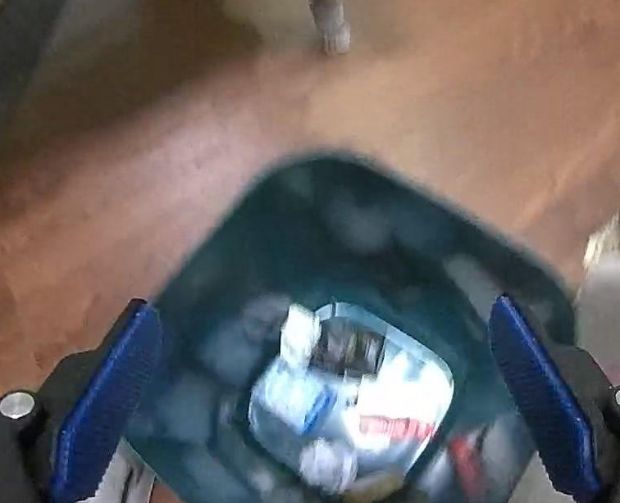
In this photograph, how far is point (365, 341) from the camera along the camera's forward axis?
51.6 centimetres

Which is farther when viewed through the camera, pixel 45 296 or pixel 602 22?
pixel 602 22

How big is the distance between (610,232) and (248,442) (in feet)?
1.279

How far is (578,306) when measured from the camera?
21.9 centimetres

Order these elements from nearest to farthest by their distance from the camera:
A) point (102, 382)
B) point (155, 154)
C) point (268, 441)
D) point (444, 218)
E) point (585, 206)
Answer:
1. point (102, 382)
2. point (444, 218)
3. point (268, 441)
4. point (585, 206)
5. point (155, 154)

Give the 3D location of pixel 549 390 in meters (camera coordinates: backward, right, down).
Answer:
(-0.084, 0.043, 0.027)

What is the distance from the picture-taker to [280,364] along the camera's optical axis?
515 millimetres

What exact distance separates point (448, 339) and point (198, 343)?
0.251m

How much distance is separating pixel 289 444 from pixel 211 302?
0.726ft

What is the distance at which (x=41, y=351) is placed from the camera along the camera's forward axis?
1.860 feet

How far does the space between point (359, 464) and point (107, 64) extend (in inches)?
26.92

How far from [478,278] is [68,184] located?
0.565 metres

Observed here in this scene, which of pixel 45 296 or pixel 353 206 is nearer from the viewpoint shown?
pixel 353 206

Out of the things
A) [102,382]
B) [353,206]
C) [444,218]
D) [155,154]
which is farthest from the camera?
[155,154]

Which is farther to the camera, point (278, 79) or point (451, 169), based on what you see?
point (278, 79)

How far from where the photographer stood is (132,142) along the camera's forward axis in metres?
0.666

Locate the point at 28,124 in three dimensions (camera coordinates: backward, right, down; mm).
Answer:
(-698, -454, -186)

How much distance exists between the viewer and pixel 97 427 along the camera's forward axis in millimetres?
82

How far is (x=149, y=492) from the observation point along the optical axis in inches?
19.29

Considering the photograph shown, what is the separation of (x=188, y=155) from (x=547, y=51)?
1.837ft

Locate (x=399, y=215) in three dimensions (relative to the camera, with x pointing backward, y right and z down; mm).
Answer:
(-334, 60, -23)

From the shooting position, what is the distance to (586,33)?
2.230ft

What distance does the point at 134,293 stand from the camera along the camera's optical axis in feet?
1.926
